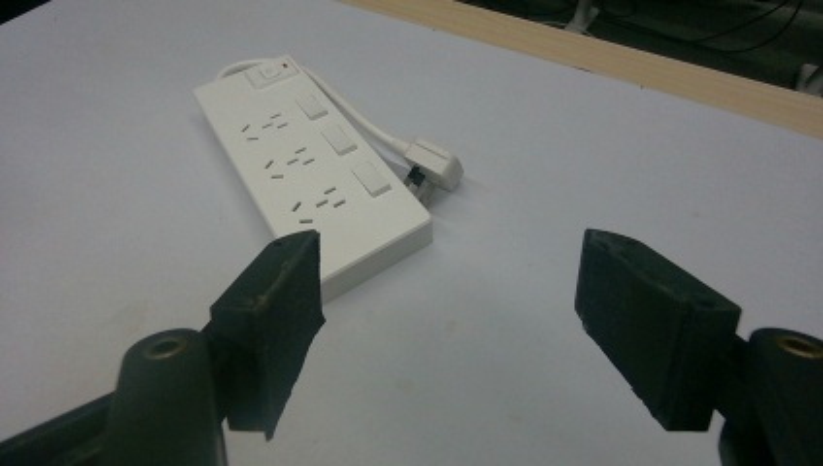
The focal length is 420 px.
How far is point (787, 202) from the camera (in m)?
0.293
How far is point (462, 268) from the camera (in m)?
0.267
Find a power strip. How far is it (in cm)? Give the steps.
Position in the image: (325, 187)
Opposite edges: (258, 206), (356, 132)
Size in pixels = sqrt((356 - 258)**2 + (206 - 132)**2) = 123 px
Actual size ~ 8.6 cm
Distance = focal length * actual size / size in pixels = 420 * 8.6 / 123 = 29.4 cm
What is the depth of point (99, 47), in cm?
42.3
